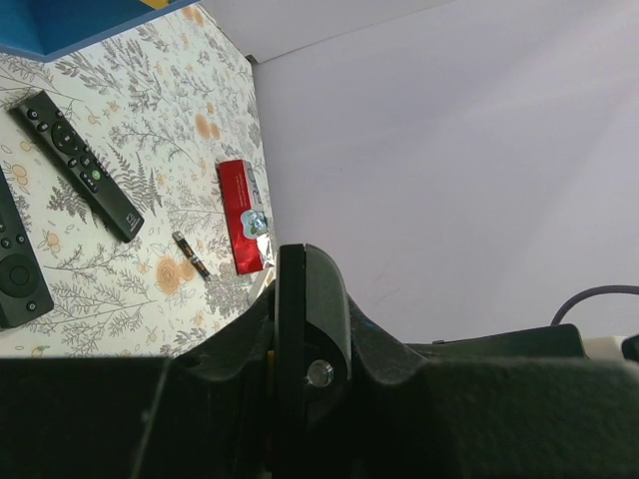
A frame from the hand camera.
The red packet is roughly 2.3 in across.
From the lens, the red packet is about 25.0 in away.
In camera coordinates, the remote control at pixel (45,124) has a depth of 12.7 in.
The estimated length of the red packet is 7.2 in.
